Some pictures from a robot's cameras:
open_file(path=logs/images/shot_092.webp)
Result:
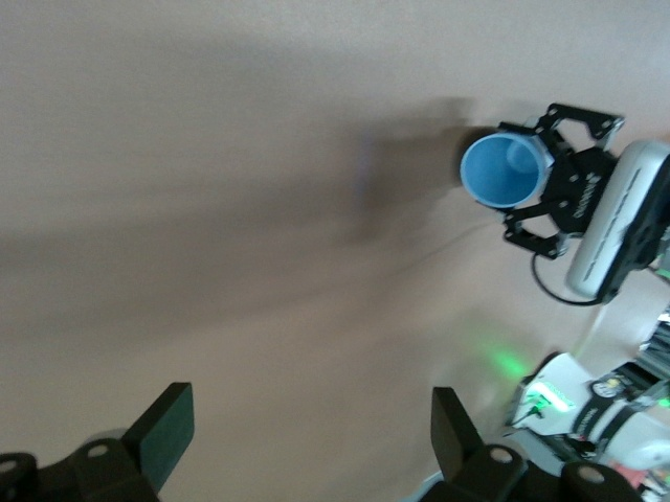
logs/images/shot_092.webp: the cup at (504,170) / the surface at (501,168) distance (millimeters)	3
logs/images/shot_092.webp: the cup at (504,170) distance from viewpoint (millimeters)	422
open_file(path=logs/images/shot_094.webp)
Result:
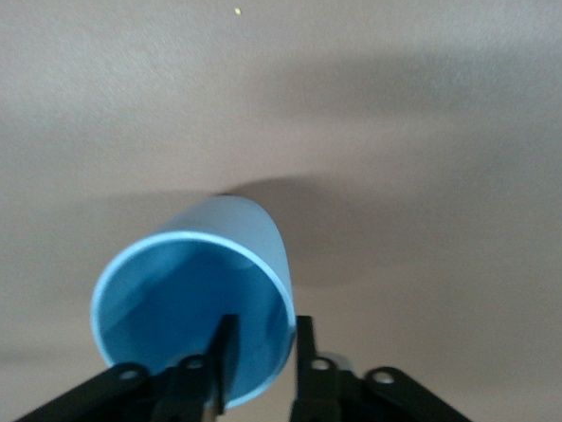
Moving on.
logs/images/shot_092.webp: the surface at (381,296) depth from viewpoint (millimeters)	496
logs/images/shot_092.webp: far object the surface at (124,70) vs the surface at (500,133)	surface at (500,133)
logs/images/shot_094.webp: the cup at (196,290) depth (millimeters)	209
